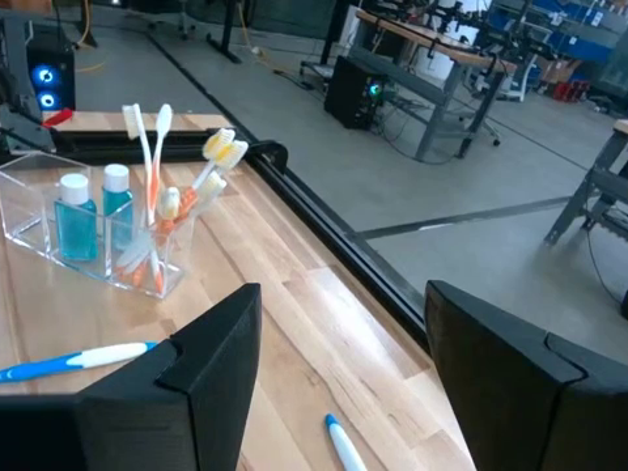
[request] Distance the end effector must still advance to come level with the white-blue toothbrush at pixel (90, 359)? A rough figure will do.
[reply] 7 inches
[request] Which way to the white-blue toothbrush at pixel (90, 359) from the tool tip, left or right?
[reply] Left
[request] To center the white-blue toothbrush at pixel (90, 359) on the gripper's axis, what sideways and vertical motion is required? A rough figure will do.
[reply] Left: 7 inches, down: 6 inches
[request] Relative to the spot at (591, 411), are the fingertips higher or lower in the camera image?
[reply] Higher
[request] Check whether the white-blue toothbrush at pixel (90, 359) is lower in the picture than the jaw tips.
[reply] Yes
